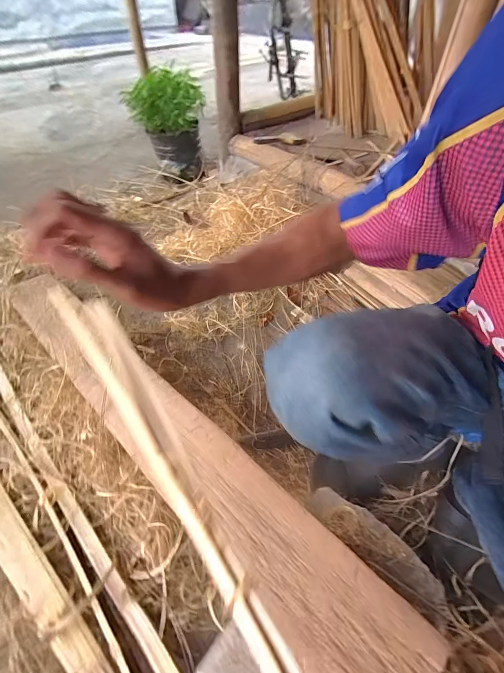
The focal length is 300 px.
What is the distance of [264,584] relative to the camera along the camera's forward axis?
35.4cm

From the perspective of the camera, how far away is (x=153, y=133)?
1.232 m

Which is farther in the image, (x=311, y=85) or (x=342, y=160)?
(x=311, y=85)

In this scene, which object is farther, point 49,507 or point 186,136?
point 186,136

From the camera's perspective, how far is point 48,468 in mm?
531

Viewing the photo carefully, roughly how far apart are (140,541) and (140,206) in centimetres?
107.4

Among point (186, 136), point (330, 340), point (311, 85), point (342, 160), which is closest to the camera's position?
point (330, 340)

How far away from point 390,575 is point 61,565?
0.493 metres

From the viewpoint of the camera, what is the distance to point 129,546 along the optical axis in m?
0.464

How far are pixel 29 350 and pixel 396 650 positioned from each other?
82.4 centimetres

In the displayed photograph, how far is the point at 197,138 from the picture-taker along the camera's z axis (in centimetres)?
133.1

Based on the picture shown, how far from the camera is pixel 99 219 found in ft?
0.801

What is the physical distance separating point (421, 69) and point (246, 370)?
134.8 cm

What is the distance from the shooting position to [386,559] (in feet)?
1.311

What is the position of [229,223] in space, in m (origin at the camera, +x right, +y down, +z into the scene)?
(-0.067, -0.340, 0.906)

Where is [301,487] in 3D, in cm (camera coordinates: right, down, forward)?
(8.9, 27.0, 53.7)

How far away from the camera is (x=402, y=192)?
0.810 feet

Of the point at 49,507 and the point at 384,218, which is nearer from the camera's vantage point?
the point at 384,218

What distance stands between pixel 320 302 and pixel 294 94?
4.080 ft

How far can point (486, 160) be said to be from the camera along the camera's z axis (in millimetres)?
185

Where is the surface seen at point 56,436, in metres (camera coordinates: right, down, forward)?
(-0.366, 0.187, 0.561)

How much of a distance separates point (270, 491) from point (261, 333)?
424 mm

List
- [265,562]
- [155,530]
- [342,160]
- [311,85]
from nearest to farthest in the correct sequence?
[265,562] < [155,530] < [342,160] < [311,85]
